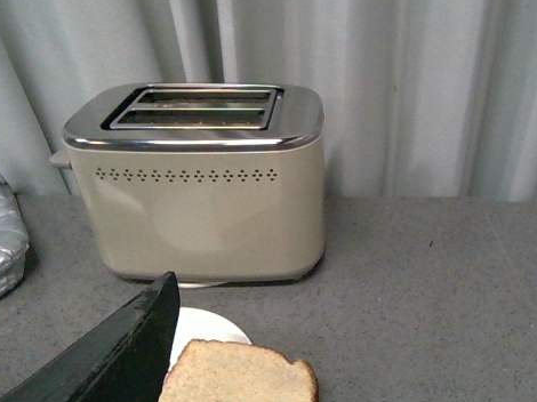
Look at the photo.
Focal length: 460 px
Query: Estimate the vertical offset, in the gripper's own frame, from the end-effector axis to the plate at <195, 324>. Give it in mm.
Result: The gripper's vertical error to the plate at <195, 324>, expressed in its own frame, is 270 millimetres down.
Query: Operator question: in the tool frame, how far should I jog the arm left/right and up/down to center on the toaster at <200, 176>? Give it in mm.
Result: Move 118 millimetres to the left and 135 millimetres down.
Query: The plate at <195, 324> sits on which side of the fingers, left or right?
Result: My answer: left.
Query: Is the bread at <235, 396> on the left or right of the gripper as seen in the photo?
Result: The answer is left.
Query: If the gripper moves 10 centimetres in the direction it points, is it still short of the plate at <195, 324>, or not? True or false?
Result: true
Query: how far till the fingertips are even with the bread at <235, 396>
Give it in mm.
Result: Looks like 150 millimetres.
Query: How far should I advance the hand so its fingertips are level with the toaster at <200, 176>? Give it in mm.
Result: 290 millimetres or so.
